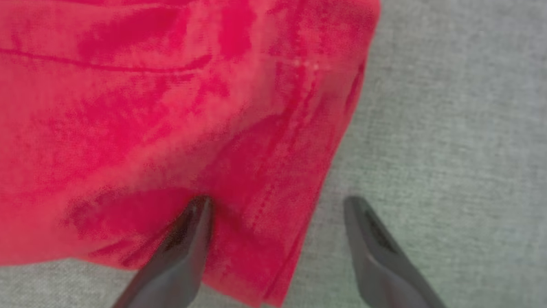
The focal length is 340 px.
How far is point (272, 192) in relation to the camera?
0.094 m

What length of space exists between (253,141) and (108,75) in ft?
0.136

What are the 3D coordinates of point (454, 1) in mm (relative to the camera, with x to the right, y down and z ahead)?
(51, -43, 99)

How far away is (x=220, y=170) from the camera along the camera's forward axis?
0.093 m

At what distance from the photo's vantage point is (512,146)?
10.2 cm

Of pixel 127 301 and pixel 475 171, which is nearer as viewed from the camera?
pixel 127 301

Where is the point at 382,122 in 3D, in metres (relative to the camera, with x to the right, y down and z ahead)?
(0.031, -0.009, 0.098)

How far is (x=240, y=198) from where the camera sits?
0.311 feet

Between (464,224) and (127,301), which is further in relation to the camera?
(464,224)

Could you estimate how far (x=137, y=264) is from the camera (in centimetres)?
9.4

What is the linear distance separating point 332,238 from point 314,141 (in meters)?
0.030

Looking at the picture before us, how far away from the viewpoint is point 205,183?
9.4 centimetres

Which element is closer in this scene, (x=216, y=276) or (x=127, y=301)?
(x=127, y=301)

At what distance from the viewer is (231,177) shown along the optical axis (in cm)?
9.4

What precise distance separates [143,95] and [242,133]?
0.028 m

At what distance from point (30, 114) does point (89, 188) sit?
0.025m

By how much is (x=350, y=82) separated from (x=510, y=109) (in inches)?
2.06

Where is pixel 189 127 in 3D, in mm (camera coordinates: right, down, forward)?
(-22, -7, 88)

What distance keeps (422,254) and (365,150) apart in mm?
37

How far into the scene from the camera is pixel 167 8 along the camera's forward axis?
0.089 metres

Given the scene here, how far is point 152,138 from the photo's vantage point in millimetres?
90
